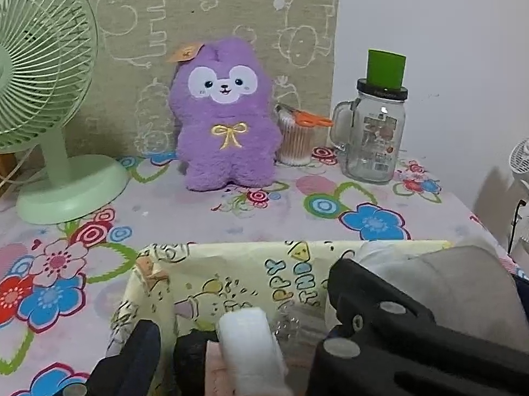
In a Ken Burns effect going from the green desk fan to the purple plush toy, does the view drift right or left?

right

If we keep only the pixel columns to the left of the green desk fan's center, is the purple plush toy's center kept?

no

